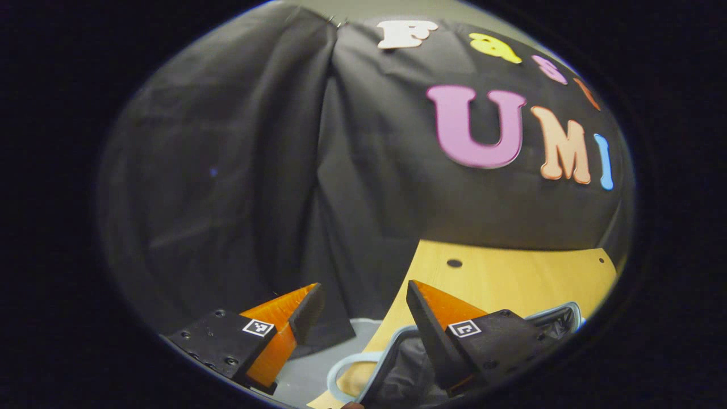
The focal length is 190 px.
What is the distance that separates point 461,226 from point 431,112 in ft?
1.494

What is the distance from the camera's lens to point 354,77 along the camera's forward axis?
504mm

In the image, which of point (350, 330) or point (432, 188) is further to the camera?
point (350, 330)

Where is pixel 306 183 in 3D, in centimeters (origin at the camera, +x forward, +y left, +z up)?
(58.9, 19.1, 9.5)

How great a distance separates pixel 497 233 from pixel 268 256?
789 millimetres

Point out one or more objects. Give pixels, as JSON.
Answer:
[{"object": "light wooden tabletop", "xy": [511, 278]}, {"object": "pale looped handle", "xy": [341, 378]}]

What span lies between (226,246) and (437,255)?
623 mm

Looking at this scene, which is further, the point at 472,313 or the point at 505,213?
the point at 505,213

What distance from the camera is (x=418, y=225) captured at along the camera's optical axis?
656 millimetres

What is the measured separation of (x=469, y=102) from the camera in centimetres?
39.9

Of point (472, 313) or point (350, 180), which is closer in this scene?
point (472, 313)

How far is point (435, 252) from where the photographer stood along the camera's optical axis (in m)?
0.562

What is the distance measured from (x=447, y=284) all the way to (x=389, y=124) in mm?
580

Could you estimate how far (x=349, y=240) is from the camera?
73.6cm

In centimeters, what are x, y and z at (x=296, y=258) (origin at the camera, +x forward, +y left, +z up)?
(59.5, 23.9, -20.2)

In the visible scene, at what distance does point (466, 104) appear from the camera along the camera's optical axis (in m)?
0.407

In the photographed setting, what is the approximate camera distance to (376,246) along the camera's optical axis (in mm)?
737

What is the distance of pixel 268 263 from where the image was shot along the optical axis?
49.2 cm
